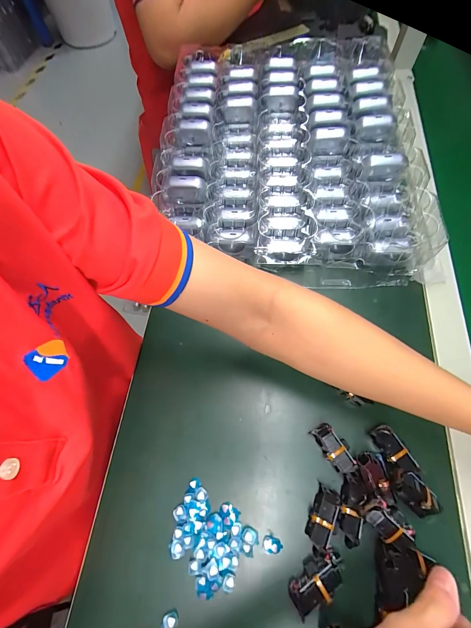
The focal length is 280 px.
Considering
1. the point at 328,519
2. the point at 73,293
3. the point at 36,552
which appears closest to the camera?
the point at 73,293

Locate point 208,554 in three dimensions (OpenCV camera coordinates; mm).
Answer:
(-25, 221, 258)

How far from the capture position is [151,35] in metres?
0.581

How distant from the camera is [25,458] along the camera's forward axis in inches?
6.92

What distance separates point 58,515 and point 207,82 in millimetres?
609

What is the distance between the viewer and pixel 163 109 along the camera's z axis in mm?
730

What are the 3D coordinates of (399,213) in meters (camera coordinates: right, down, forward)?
(0.214, -0.131, 0.365)

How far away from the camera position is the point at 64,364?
0.193 meters

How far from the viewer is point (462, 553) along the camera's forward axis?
0.258 meters

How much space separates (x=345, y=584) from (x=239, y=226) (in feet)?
1.279

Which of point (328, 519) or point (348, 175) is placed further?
point (348, 175)

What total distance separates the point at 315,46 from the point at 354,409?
61.4 cm

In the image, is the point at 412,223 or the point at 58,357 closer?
the point at 58,357

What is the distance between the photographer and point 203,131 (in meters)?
0.417

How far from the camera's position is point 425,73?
1.813ft

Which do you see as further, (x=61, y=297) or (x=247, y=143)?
(x=247, y=143)

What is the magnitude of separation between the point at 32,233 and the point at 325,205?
1.140ft

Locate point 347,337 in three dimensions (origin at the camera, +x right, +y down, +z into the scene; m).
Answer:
(0.085, 0.018, 0.213)

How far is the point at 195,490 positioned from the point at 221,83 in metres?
0.587

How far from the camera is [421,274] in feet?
1.160

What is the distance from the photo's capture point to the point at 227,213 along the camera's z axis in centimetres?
39.2

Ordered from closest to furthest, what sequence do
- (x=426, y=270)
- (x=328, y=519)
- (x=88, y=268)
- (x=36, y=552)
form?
(x=88, y=268) < (x=36, y=552) < (x=328, y=519) < (x=426, y=270)

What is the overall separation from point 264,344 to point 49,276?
16.2cm
